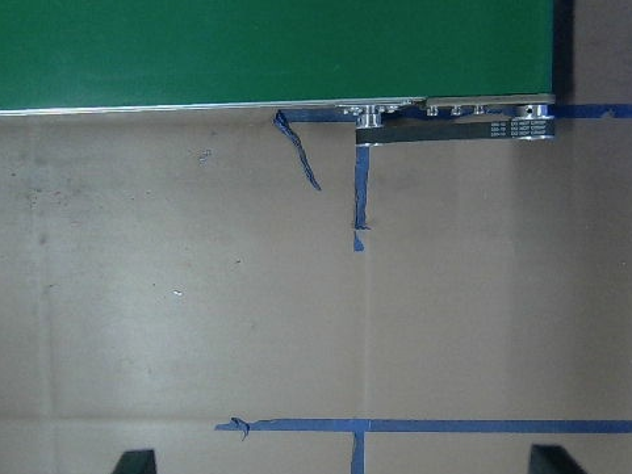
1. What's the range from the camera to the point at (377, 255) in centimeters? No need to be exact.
That's 47 cm.
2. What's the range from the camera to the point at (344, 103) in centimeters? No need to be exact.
That's 39 cm.
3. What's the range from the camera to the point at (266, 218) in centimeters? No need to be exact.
That's 46 cm.
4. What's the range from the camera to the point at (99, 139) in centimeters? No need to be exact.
That's 46 cm.
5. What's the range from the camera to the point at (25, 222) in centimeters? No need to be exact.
That's 46 cm.
